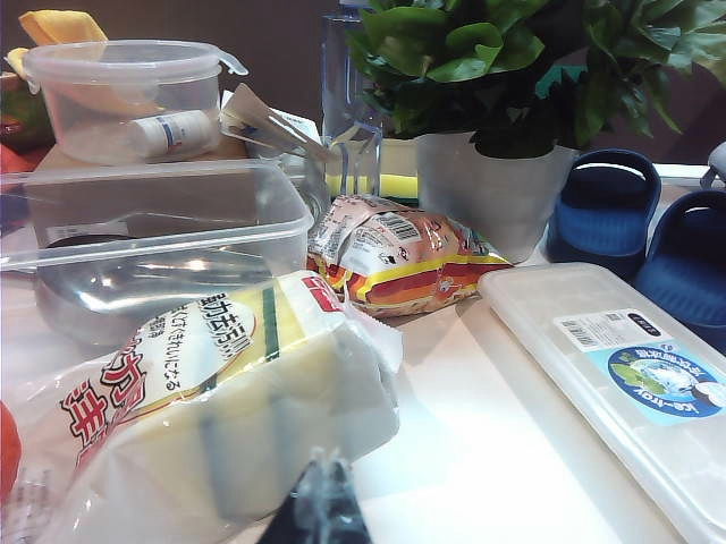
- How far forward, along the gripper's axis, is the sponge pack located at (217, 397) from the tips of the jaws, in cm?
- Around 9.2 cm.
- What forward advance puts the fingertips level with the metal ice scoop located at (148, 282), in cm?
- Around 19.3 cm.
- How far do I shift left or right to line up with the sponge pack located at (217, 397), in cm?
- Left 5.6 cm.
- Looking at the gripper, is the metal ice scoop located at (148, 282) off to its left or its right?
- Left.
